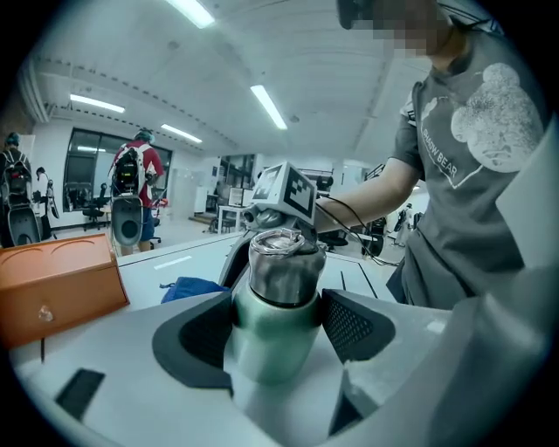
From where the camera sits, does the surface at <359, 128> lie nearer than the brushed steel cap located at <281, 287>? (yes/no) No.
The surface at <238, 307> from the brushed steel cap located at <281, 287>, distance, in m? ~0.04 m
What's the camera depth reading for the surface at <227, 113>, in m? Close to 2.32 m.
How far off is the surface at <227, 113> from the surface at <187, 239>, in m? Somewhere around 3.03 m.
How much further away from here is the surface at <203, 210> than the surface at <283, 294>, in m? 4.95 m farther.
